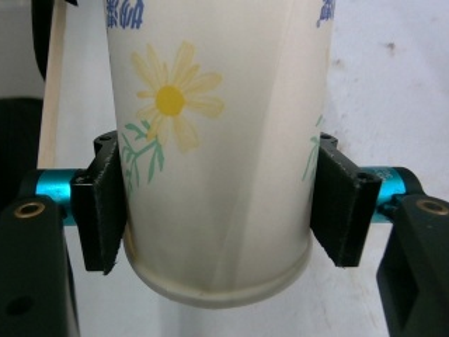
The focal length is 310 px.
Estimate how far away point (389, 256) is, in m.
0.076
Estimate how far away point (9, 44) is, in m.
1.157
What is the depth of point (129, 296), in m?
0.157
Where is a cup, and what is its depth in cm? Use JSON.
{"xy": [219, 61], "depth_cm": 6.7}
